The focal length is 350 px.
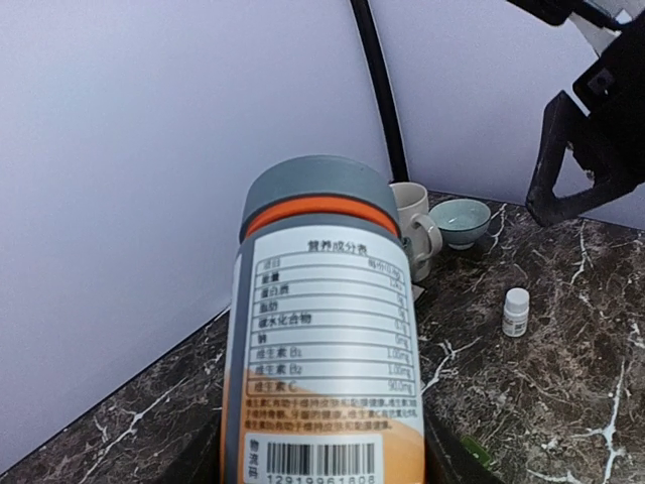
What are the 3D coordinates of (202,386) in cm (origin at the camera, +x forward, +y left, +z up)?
(45.9, 16.4, -20.8)

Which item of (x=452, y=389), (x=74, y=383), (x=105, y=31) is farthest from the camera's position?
(x=74, y=383)

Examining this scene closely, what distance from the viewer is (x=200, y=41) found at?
1.624ft

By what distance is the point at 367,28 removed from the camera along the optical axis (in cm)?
70.9

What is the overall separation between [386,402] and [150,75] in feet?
1.850

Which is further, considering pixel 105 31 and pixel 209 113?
pixel 209 113

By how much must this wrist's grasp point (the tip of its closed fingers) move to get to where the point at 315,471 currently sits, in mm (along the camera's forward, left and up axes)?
(-38, 2, 12)

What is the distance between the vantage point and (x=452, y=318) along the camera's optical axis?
441 millimetres

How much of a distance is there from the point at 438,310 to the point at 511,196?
0.411 m

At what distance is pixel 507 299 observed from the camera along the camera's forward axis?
0.363m

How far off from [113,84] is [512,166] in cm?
77.6

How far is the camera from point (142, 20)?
0.422 m

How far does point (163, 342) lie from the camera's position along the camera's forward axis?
0.562 meters

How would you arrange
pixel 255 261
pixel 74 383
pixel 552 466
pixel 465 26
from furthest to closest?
pixel 465 26, pixel 74 383, pixel 552 466, pixel 255 261

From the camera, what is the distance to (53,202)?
0.404m

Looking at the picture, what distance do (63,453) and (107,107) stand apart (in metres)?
0.545

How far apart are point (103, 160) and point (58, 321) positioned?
0.260m

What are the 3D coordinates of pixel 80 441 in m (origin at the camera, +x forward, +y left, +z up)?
(0.397, 0.369, -0.311)

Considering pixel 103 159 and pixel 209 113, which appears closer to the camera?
pixel 103 159

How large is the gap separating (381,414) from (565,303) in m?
0.469

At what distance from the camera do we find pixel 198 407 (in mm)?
425

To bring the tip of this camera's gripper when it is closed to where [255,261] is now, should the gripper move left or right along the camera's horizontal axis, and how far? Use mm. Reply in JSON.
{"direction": "left", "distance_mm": 17}

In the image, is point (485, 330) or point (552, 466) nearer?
point (552, 466)

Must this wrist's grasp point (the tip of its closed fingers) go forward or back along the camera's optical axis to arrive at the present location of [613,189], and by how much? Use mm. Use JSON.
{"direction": "forward", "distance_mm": 35}

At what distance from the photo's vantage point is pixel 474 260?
0.526m

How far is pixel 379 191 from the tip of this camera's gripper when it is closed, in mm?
71

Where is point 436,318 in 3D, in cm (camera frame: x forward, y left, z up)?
(45.1, -17.0, -10.3)
